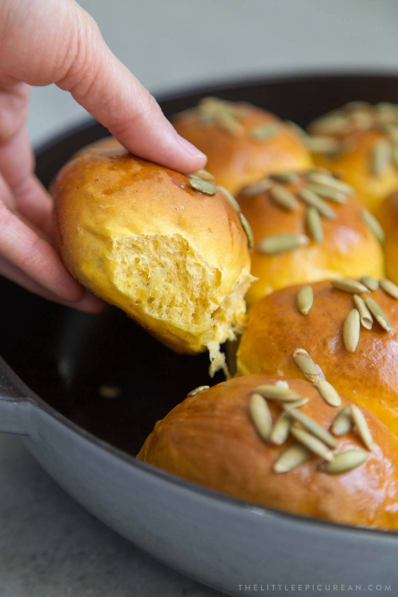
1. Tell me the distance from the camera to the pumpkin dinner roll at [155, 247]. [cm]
Roughly 25.2 centimeters.
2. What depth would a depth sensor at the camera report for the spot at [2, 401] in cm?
Roughly 23.2 centimeters.
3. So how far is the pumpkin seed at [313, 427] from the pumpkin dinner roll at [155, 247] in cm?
Roughly 7.2 centimeters.
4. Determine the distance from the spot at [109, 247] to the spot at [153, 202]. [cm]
Roughly 1.9 centimeters.
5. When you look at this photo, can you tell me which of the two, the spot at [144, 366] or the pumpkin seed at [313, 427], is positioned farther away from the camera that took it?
The spot at [144, 366].
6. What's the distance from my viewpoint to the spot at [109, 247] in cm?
Roughly 24.6 centimeters.
